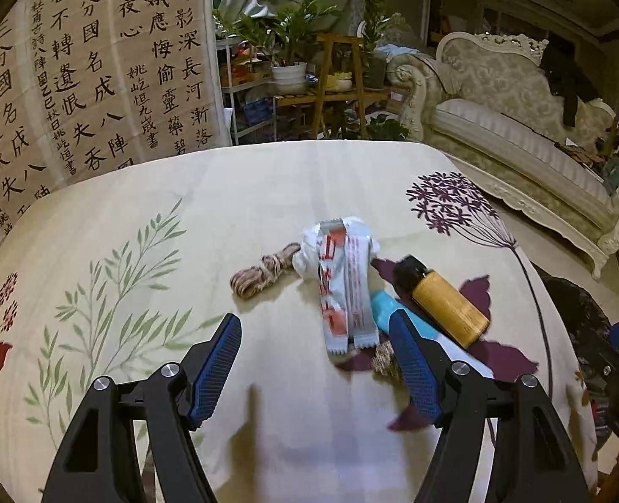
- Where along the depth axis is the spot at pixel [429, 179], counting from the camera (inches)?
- 10.0 in
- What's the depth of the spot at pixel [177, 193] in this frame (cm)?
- 24.6 cm
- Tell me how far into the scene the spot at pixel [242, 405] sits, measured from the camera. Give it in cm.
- 11.5 cm
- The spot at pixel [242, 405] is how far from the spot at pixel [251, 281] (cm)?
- 7.4 cm
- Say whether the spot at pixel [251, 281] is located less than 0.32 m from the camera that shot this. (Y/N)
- Y
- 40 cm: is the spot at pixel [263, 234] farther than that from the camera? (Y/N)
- N
